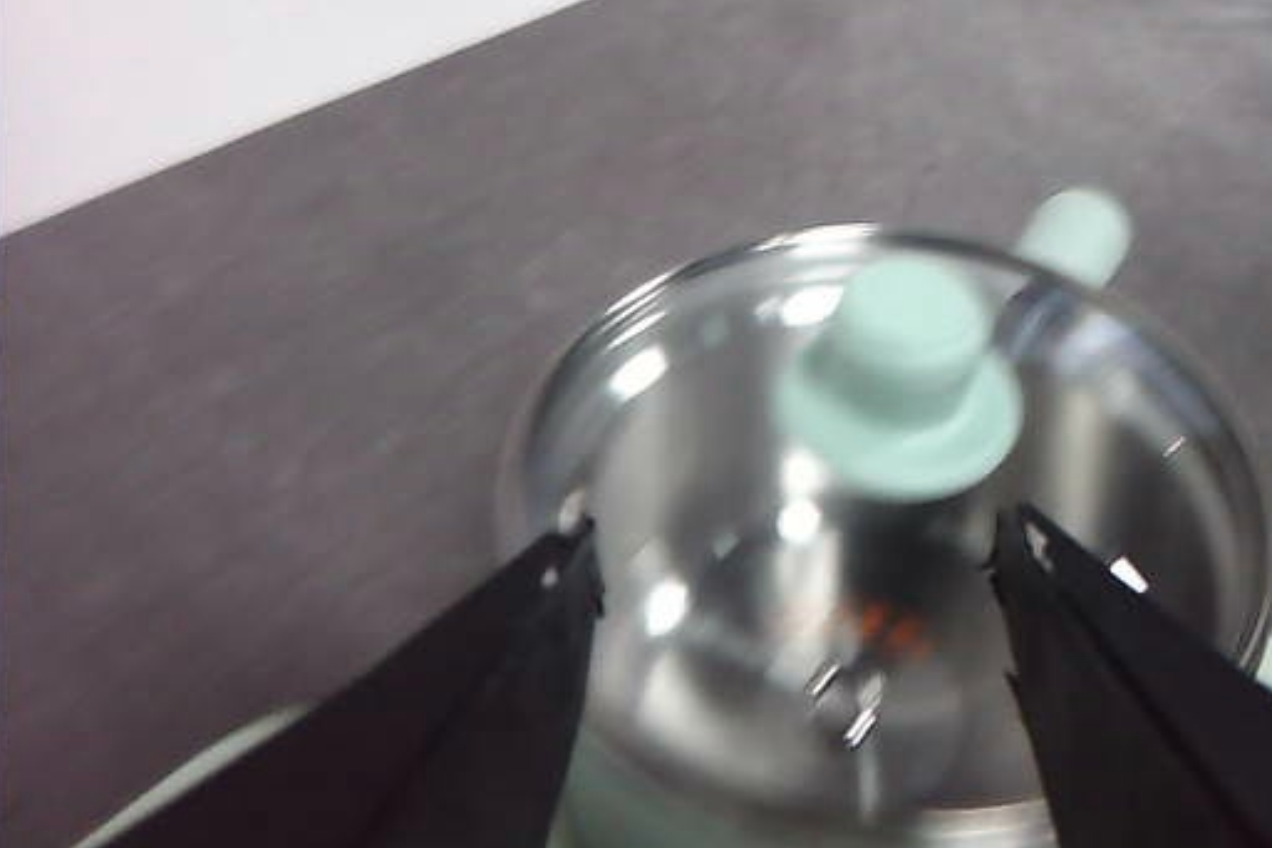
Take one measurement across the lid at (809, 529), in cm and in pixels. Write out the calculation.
Actual span ≈ 15.6 cm
Opposite edges: (498, 522), (1264, 540)
Span in pixels = sqrt((1264 - 498)^2 + (540 - 522)^2) = 766 px
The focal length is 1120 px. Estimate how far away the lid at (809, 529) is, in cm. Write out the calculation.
Distance = focal length * actual span / span in pixels = 1120 * 15.6 / 766 = 22.8 cm
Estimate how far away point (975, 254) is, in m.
0.29
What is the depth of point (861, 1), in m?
0.76
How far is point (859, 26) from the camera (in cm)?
72.6
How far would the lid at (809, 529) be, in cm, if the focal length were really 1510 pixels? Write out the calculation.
Distance = focal length * actual span / span in pixels = 1510 * 15.6 / 766 = 30.8 cm
